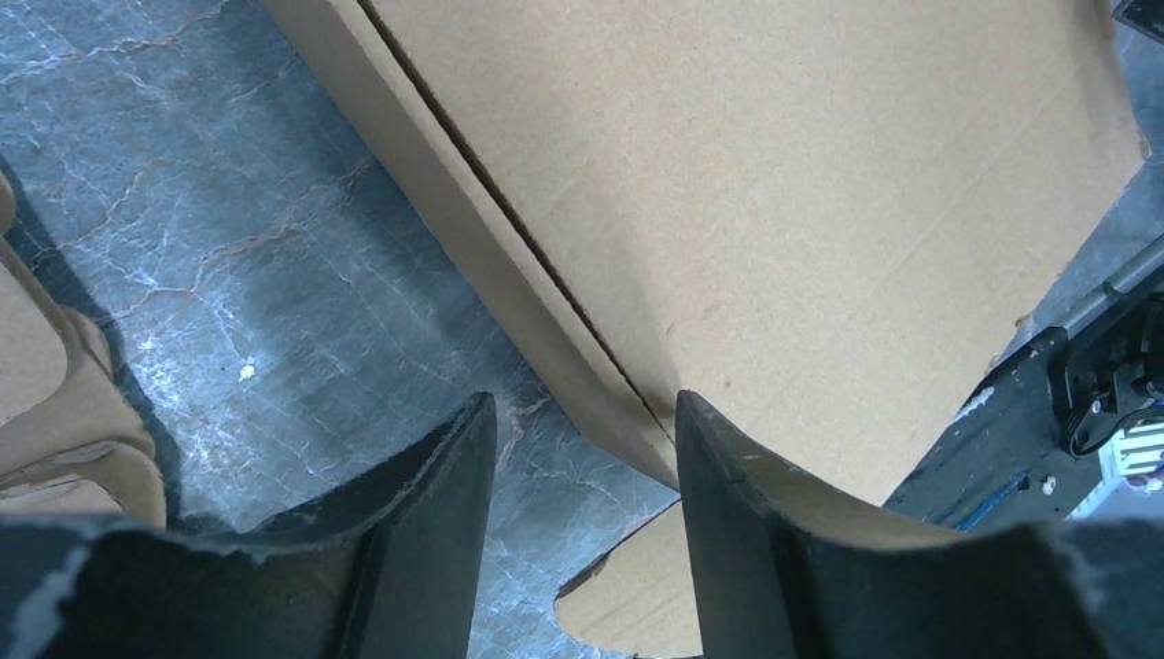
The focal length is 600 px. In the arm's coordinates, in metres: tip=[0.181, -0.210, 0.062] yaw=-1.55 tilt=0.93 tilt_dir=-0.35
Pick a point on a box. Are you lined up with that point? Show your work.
Box: pixel (762, 198)
Spot straight below the gripper: (513, 381)
Offset right in the picture ≈ 0.049 m
Offset up in the picture ≈ 0.054 m
Picture right, in the arm's axes = (cos(yaw), sin(yaw)) = (cos(-1.55), sin(-1.55)) = (0.021, -1.000)
Picture up, in the arm's axes = (-sin(yaw), cos(yaw)) = (1.000, 0.021)
Move = offset right · picture right + offset up · picture up = 0.049 · (0.021, -1.000) + 0.054 · (1.000, 0.021) = (0.055, -0.048) m
New position = tip + move = (0.181, -0.210) + (0.055, -0.048) = (0.236, -0.258) m
Distance to move = √(0.055² + (-0.048)²) = 0.073 m
Lined up (within 0.02 m)? 0.073 ≥ 0.02, so no
